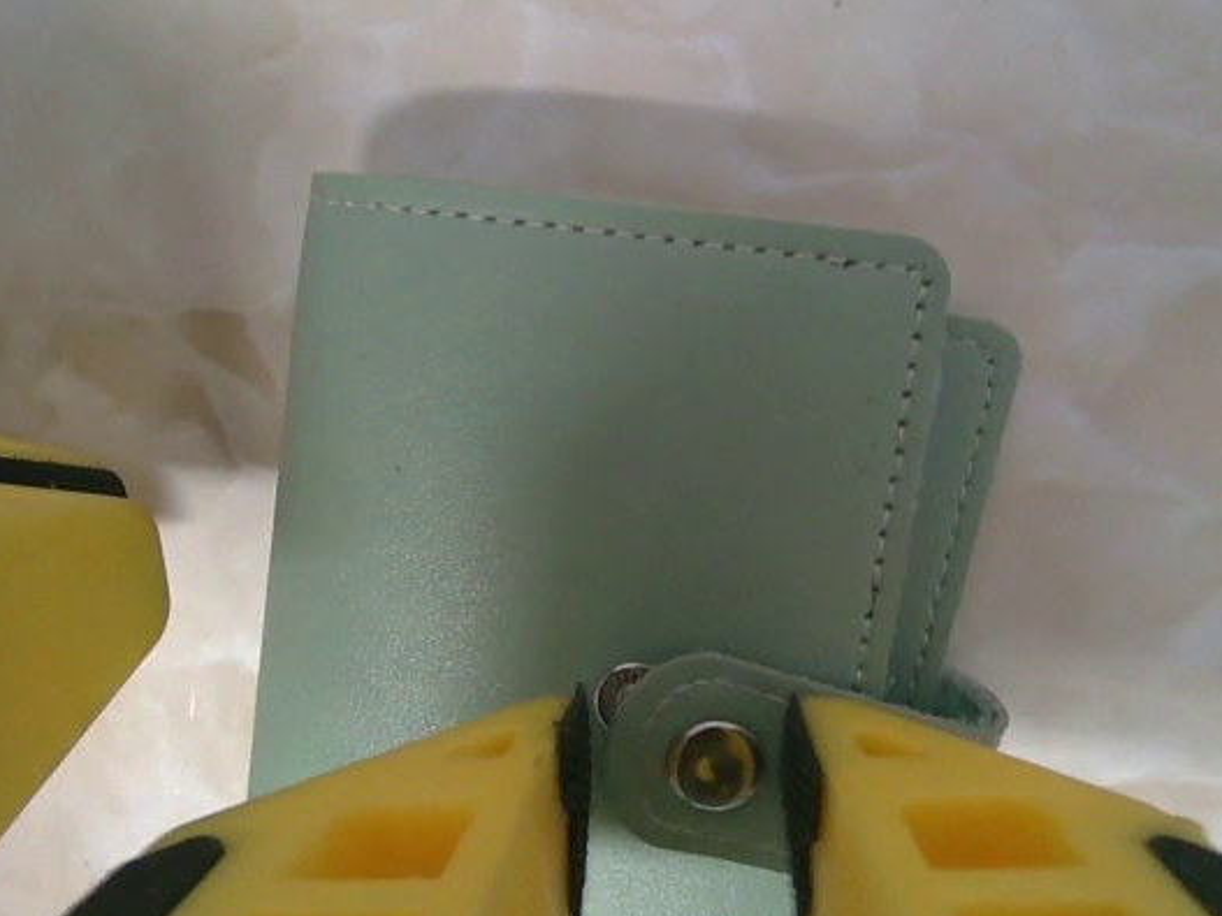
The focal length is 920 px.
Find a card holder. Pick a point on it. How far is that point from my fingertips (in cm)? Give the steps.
Where the fingertips would meet: at (688, 741), depth ≈ 9.3 cm
Card holder: at (601, 434), depth ≈ 9.6 cm
Ahead = object depth − fingertip depth = 9.6 − 9.3 = 0.3 cm
Right of the fingertips ≈ -0.9 cm
Down from the fingertips ≈ -3.1 cm
Straight-line distance = √(ahead² + right² + down²) = √(0.3² + (-0.9)² + (-3.1)²) = 3.2 cm
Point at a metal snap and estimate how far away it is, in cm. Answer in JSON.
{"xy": [715, 757], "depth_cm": 9.3}
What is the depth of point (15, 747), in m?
0.078
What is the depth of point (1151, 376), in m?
0.104
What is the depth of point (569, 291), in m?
0.094
